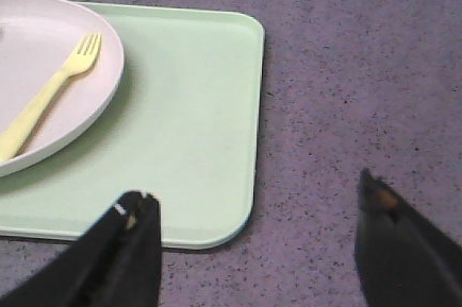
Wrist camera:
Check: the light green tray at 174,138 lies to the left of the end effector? yes
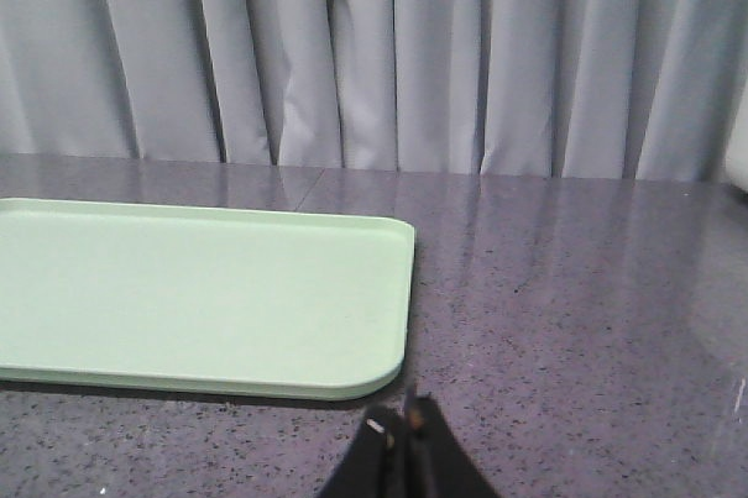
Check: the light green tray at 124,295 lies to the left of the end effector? yes
